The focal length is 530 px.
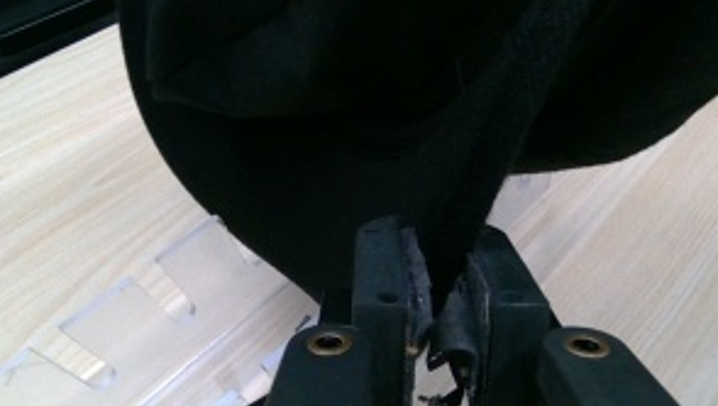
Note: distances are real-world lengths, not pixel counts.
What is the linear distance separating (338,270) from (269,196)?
1.56 inches

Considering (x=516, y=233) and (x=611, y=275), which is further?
(x=516, y=233)

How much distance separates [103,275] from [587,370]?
0.273 m

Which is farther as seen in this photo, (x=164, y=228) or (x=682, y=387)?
(x=164, y=228)

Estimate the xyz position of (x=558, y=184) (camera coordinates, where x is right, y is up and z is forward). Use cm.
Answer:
(11.3, 1.0, 29.6)

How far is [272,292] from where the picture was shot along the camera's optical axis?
260mm

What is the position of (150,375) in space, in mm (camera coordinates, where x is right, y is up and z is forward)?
(-89, -74, 226)

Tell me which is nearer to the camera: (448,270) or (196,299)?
(448,270)

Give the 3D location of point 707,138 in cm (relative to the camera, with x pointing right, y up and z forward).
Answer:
(21.0, 3.9, 31.2)

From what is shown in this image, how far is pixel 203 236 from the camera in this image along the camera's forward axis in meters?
0.215

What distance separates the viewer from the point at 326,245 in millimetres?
180

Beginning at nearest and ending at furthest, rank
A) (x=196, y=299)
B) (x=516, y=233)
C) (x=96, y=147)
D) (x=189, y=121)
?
(x=189, y=121)
(x=196, y=299)
(x=516, y=233)
(x=96, y=147)

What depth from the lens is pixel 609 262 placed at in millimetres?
258

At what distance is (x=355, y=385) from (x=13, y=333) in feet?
0.868

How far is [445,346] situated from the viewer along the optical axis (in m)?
0.084

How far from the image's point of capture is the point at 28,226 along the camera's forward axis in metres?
0.312

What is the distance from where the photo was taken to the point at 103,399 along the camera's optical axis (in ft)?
0.702

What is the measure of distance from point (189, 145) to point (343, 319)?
0.137m

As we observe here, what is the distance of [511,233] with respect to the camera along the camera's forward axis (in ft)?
0.906

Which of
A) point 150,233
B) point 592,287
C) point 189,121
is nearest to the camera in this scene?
point 189,121

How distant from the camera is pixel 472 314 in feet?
0.288

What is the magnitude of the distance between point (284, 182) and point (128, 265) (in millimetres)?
141

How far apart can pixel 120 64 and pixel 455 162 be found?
39.8 cm
